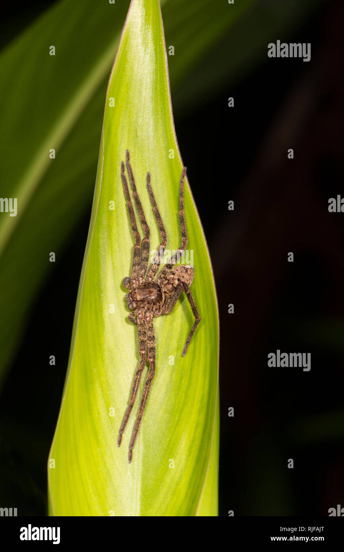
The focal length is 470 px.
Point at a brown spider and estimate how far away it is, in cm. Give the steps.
Position in the image: (152, 291)
Edges: (130, 461), (148, 174)
Apparent span = sqrt((148 - 130)^2 + (461 - 174)^2) = 288 px
Physical span: about 7.8 cm
Distance = focal length * physical span / apparent span = 470 * 7.8 / 288 = 12.7 cm
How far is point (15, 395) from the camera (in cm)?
17.6
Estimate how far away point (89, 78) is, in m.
0.149
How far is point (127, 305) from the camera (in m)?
0.125
